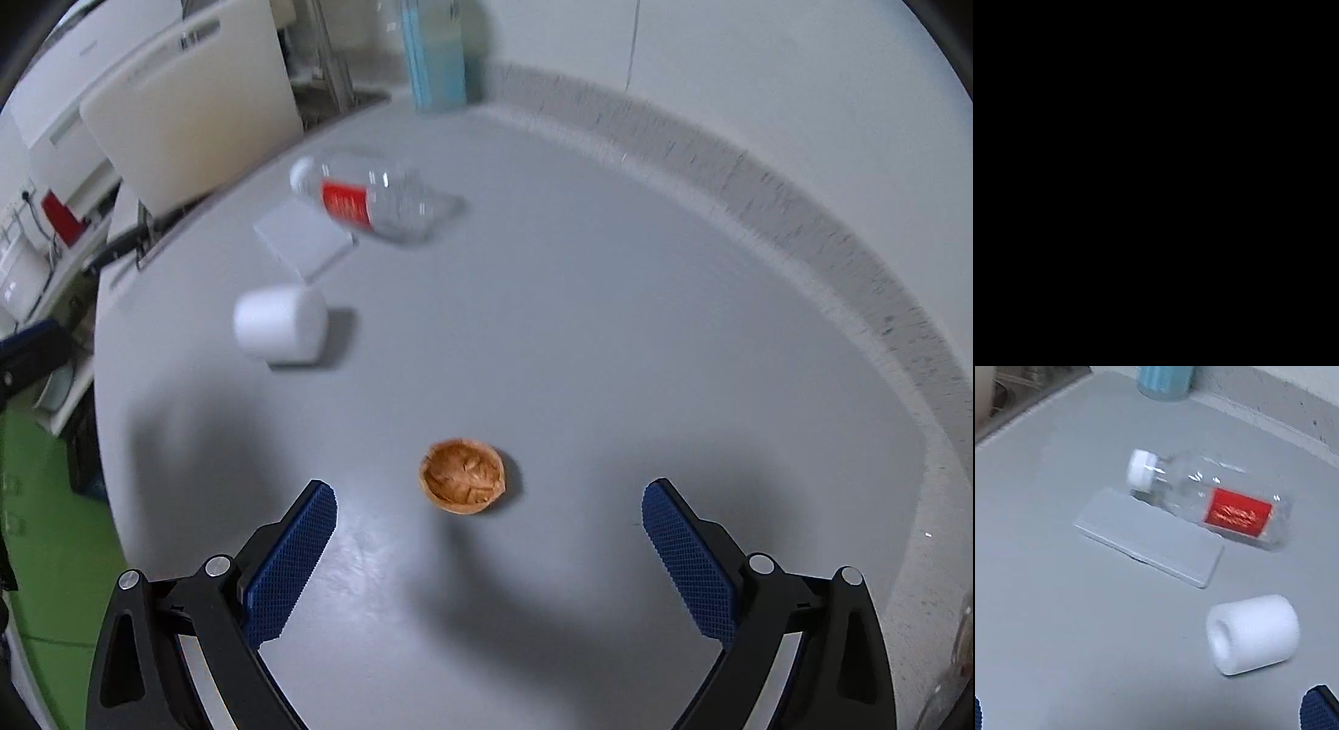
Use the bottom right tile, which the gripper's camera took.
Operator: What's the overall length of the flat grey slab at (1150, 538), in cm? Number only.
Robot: 11.1
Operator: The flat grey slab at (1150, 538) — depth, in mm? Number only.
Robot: 286
